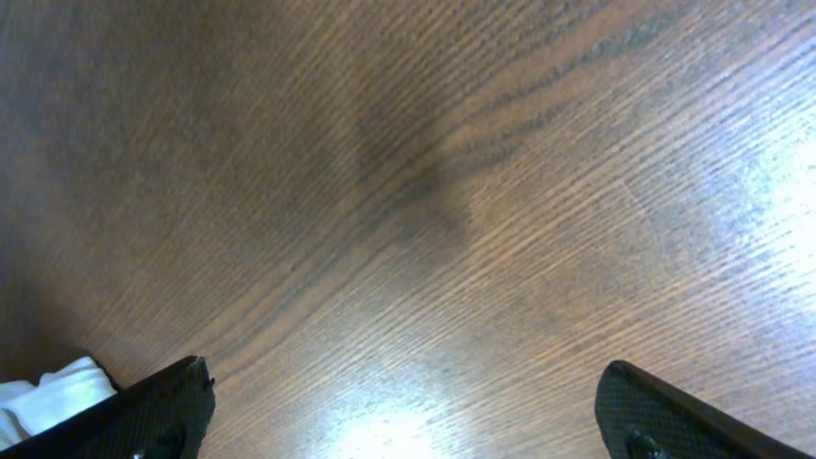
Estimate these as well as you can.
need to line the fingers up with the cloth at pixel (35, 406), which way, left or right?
Left.
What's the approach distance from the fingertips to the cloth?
10.1 centimeters.
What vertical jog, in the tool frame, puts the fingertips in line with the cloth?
Down by 12.3 centimeters.
